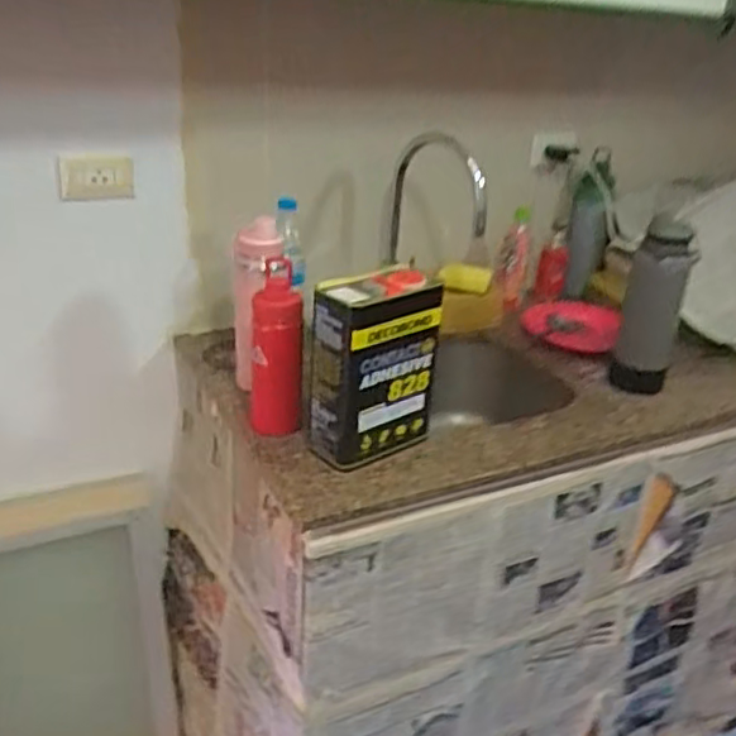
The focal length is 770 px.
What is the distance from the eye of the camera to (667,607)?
1.53 metres

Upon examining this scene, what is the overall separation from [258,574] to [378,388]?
16.09 inches

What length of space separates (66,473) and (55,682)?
23.31 inches

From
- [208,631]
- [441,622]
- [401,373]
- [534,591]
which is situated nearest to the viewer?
[401,373]

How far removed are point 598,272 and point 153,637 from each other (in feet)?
4.26

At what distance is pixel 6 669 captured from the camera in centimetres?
172.4

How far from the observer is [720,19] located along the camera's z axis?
1.68 m

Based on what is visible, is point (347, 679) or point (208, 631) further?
point (208, 631)

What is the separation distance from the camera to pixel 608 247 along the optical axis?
177.9 centimetres

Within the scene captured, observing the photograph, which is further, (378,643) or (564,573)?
(564,573)

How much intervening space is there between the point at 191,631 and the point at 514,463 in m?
0.83

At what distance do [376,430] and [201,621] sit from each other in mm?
696

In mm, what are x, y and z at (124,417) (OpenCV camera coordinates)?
(-463, 95, 1469)

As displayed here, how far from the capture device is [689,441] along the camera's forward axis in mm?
1320

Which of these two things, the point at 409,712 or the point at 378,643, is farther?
the point at 409,712

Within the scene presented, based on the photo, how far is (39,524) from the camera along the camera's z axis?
1.41 meters

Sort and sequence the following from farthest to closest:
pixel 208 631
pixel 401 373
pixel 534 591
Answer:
pixel 208 631 > pixel 534 591 > pixel 401 373

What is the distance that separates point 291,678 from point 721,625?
102.5 cm

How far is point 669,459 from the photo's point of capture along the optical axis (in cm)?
132.6

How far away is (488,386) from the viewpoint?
65.53 inches

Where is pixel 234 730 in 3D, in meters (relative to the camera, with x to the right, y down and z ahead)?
(-0.242, 0.657, 1.402)

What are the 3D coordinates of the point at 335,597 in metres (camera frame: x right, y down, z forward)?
(-0.045, 0.319, 1.074)

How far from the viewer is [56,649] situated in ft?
5.62
